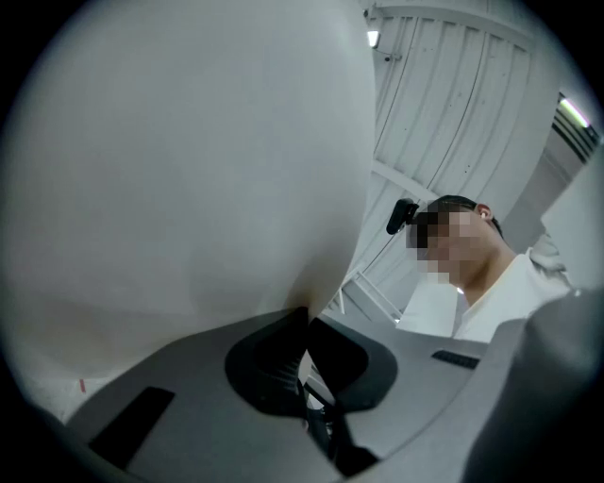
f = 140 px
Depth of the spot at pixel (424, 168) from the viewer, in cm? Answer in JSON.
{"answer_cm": 110}

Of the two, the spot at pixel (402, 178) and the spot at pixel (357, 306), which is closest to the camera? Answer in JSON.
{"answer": "spot at pixel (357, 306)"}

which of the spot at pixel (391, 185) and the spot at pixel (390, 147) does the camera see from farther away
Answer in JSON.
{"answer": "spot at pixel (391, 185)"}

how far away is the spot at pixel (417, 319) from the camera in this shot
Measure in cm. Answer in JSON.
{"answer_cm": 61}

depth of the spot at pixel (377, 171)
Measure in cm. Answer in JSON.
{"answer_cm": 138}

